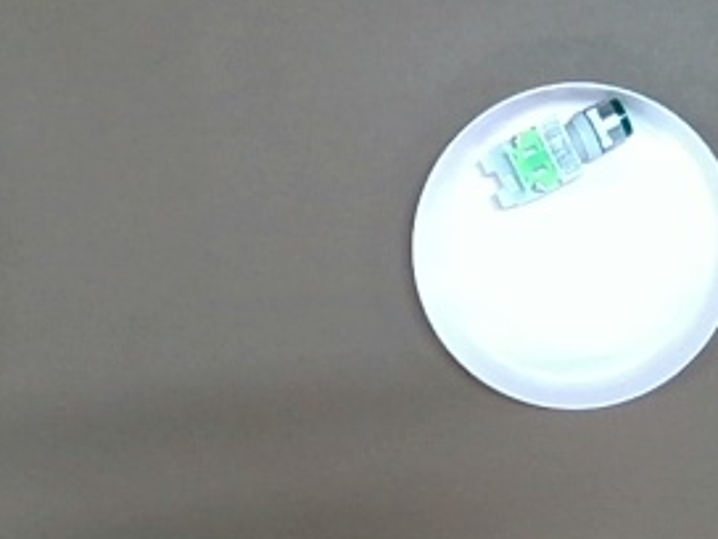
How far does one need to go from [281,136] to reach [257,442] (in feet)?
0.60

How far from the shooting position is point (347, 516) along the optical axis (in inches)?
24.25

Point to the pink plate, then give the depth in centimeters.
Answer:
(597, 326), 58.7 centimeters

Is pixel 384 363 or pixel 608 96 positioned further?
pixel 384 363

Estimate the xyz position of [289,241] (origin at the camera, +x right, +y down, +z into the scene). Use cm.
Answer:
(-4.0, -1.6, 60.8)

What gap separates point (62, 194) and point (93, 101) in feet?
0.19

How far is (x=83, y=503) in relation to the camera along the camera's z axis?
2.079 feet

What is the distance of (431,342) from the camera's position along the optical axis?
0.60 meters

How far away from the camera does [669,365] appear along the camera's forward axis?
0.57 m

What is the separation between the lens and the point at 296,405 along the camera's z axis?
0.61 m

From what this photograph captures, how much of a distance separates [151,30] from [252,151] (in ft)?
0.30

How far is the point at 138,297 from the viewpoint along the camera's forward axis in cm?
62.0

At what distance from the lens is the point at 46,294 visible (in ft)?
2.06

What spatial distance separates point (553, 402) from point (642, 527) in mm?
98

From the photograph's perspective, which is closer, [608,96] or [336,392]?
[608,96]

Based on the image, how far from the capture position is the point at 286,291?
0.61 m

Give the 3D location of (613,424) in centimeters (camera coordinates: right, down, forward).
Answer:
(15.1, 9.2, 59.4)

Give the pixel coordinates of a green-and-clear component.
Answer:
(545,162)

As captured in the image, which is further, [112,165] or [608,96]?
[112,165]
